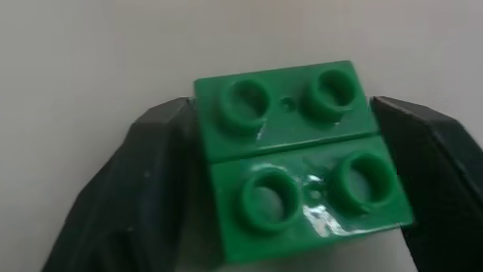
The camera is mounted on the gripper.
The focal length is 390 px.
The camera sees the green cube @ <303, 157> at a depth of 3.1in.
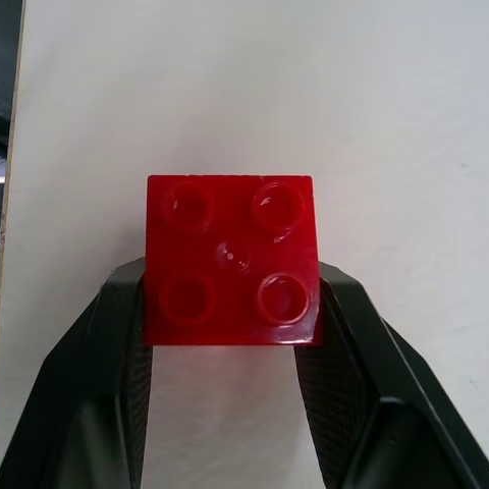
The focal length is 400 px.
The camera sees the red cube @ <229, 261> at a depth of 3.0in.
